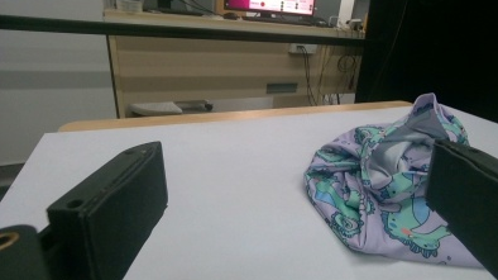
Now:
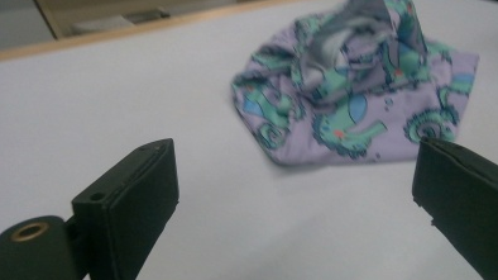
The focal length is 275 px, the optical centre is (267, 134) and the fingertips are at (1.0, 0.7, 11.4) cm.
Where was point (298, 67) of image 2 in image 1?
[365, 167]
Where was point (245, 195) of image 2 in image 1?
[327, 277]
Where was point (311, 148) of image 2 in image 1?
[386, 240]
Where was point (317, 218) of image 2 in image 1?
out of view
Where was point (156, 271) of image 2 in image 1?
out of view
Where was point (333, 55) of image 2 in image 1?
[396, 161]
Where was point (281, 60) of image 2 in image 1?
[343, 159]
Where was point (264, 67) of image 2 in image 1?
[331, 164]
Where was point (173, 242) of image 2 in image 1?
out of view
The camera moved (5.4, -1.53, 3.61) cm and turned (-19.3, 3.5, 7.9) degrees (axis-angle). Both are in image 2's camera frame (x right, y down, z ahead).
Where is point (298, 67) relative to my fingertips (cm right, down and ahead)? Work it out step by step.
Same point in image 1: (365, 167)
Lens distortion: small
Corrected for the turn = (365, 167) rotated by (19.3, -3.5, -7.9) degrees = (346, 61)
Shift in x = 346 - 298 = 48 px
Pixels from centre = 346 - 267 = 79 px
Depth = (focal length × move right - pixels from centre × move ahead) / shift = (275 × 5.4 - 79 × 3.61) / 48 = (1485 - 285.19) / 48 = 1199.81 / 48 = 25.0 cm
Right of the camera = (x - centre x) × depth / focal length = (298 - 267) × 25.0 / 275 = 2.8 cm
Down from the camera = (y - centre y) × depth / focal length = (67 - 134) × 25.0 / 275 = -6.1 cm
Offset = (right, down, depth) - fingertips = (2.8, -6.1, 25.0) - (1.0, 0.7, 11.4) = (1.8, -6.8, 13.6) cm
Between the fingers? no
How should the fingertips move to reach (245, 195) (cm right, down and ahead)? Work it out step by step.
Same point in image 1: (327, 277)
Lens distortion: small
Corrected for the turn = (327, 277) rotated by (19.3, -3.5, -7.9) degrees = (315, 166)
Shift in x = 315 - 245 = 70 px
Pixels from centre = 315 - 267 = 48 px
Depth = (focal length × move right - pixels from centre × move ahead) / shift = (275 × 5.4 - 48 × 3.61) / 70 = (1485 - 173.28) / 70 = 1311.72 / 70 = 18.7 cm
Right of the camera = (x - centre x) × depth / focal length = (245 - 267) × 18.7 / 275 = -1.5 cm
Down from the camera = (y - centre y) × depth / focal length = (195 - 134) × 18.7 / 275 = 4.1 cm
Offset = (right, down, depth) - fingertips = (-1.5, 4.1, 18.7) - (1.0, 0.7, 11.4) = (-2.5, 3.4, 7.3) cm
Between the fingers? no
